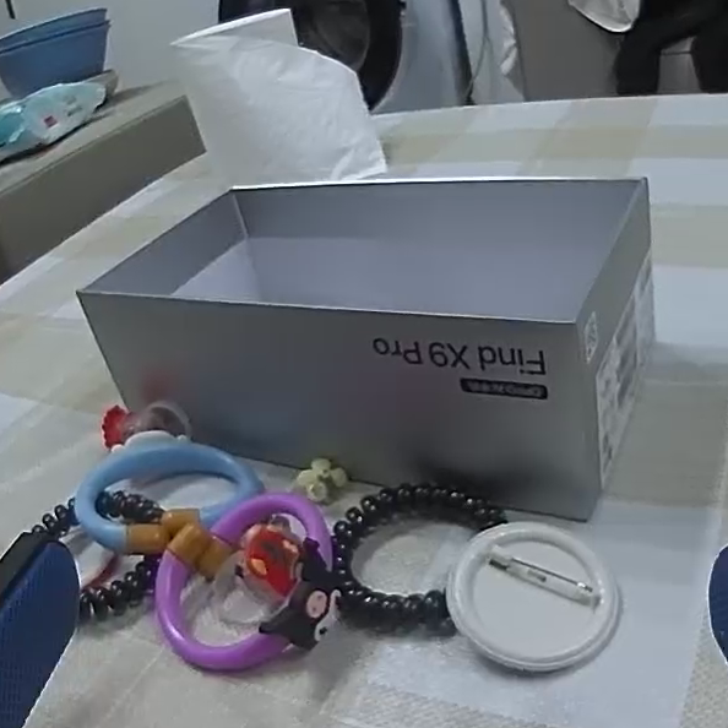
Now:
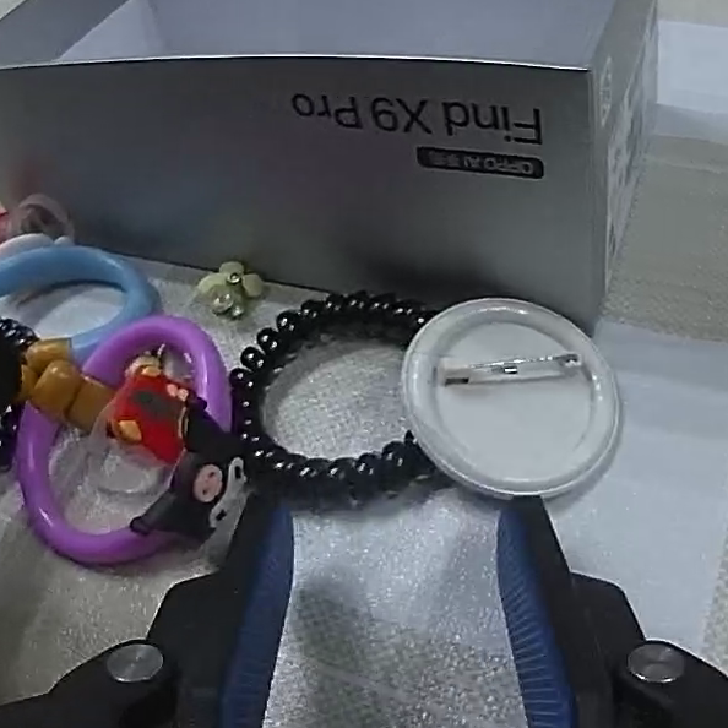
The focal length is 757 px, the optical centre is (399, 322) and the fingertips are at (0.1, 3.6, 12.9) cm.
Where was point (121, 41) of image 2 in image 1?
[229, 282]
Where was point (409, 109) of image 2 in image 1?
[455, 351]
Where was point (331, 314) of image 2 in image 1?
[402, 498]
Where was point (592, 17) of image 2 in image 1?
[583, 281]
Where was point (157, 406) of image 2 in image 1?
[277, 554]
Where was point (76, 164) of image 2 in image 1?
[195, 378]
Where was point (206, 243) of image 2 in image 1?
[300, 445]
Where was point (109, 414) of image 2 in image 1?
[239, 559]
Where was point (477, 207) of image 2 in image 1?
[503, 420]
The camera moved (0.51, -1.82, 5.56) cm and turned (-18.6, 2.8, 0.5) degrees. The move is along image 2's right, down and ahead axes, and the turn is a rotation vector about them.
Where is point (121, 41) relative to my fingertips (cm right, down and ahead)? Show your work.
Match in image 1: (229, 282)
Lens distortion: too large to triangulate
Depth by eye ~ 24.3 cm
Right of the camera ~ -9.9 cm
Down from the camera ~ -10.0 cm
Offset = (right, down, depth) - fingertips = (-9.9, -10.0, 24.3) - (0.1, 3.6, 12.9) = (-10.0, -13.6, 11.4) cm
Between the fingers? no
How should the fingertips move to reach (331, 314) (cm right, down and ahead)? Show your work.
Match in image 1: (402, 498)
Lens distortion: too large to triangulate
Depth by eye ~ 16.3 cm
Right of the camera = (x - centre x) * depth / focal length = (331 - 399) * 16.3 / 757 = -1.5 cm
Down from the camera = (y - centre y) * depth / focal length = (314 - 322) * 16.3 / 757 = -0.2 cm
Offset = (right, down, depth) - fingertips = (-1.5, -0.2, 16.3) - (0.1, 3.6, 12.9) = (-1.6, -3.8, 3.4) cm
Between the fingers? no
